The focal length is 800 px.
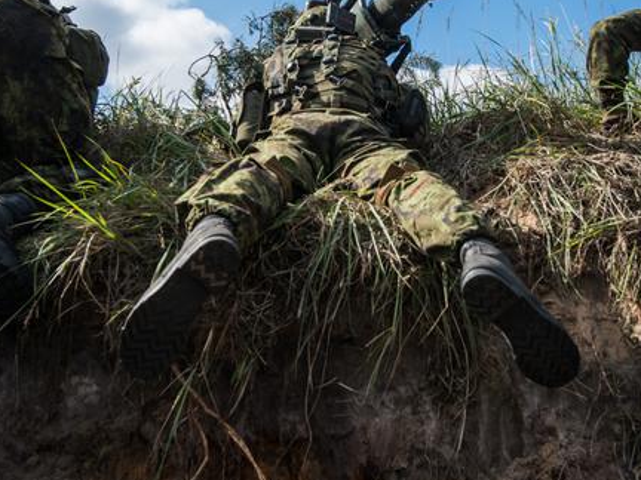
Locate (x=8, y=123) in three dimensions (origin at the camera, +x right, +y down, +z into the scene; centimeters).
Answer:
(-112, -42, 296)

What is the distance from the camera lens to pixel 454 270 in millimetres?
2376

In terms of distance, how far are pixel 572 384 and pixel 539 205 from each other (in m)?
0.65

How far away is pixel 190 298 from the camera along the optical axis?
81.5 inches

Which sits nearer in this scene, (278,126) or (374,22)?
(278,126)

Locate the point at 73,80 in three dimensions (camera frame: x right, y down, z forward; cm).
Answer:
(-92, -60, 306)

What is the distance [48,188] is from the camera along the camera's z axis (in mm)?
2882

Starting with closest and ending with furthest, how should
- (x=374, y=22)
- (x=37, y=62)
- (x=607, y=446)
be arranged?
(x=607, y=446) → (x=37, y=62) → (x=374, y=22)

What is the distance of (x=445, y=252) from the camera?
2201mm

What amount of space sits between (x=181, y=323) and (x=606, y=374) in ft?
4.02

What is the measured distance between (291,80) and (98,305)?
4.10ft

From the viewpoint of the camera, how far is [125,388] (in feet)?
8.27

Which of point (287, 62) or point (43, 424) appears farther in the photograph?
point (287, 62)

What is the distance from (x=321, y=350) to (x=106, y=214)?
32.1 inches

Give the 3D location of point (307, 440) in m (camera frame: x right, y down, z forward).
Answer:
(-0.03, 0.58, 2.42)

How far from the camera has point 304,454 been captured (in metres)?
2.42

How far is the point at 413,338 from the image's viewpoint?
8.00 ft

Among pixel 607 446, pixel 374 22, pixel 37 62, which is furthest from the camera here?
pixel 374 22

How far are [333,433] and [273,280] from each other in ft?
1.59

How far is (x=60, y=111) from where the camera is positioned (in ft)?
9.80

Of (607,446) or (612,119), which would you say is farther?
(612,119)

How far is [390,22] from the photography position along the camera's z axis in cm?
373

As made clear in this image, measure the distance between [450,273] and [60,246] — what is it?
3.87 ft
